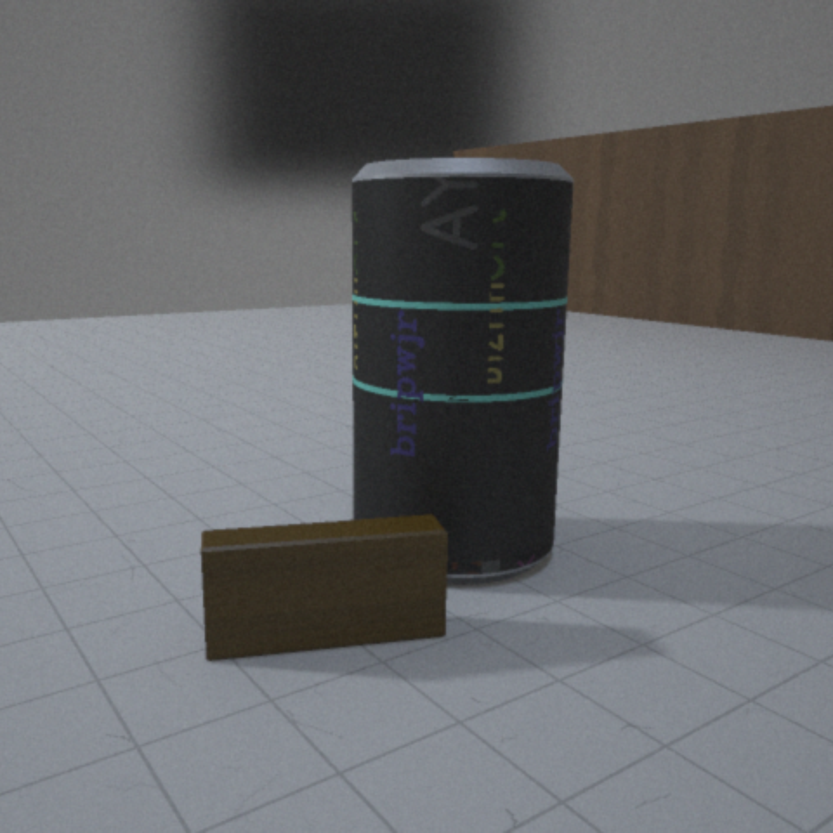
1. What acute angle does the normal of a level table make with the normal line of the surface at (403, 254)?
90°
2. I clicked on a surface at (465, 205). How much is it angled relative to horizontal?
90°
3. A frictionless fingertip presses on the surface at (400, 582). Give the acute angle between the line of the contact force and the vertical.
90°
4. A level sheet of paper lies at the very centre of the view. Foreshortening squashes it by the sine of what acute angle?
13°
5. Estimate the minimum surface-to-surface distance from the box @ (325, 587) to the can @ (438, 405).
17 millimetres
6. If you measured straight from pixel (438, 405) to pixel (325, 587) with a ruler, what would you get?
60 millimetres
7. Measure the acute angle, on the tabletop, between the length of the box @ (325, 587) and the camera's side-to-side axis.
14°
